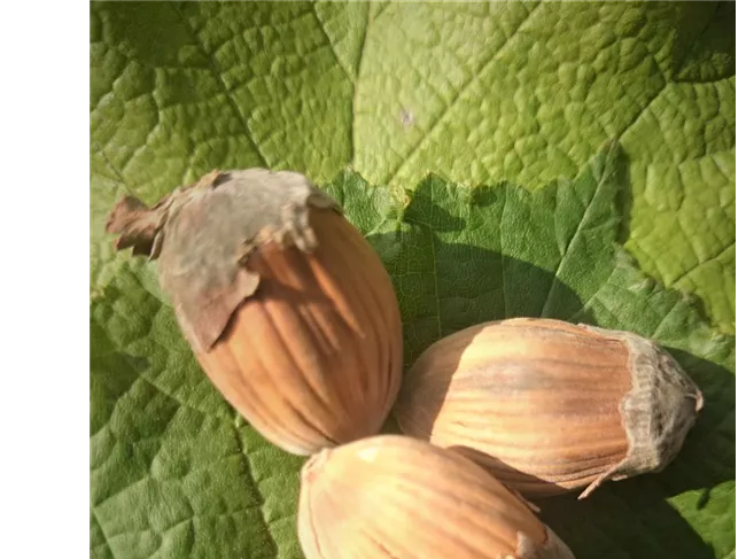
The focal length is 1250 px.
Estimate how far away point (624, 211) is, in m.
0.116
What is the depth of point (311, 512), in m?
0.100
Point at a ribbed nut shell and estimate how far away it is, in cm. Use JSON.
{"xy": [551, 403], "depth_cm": 10.1}
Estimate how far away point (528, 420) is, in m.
0.101
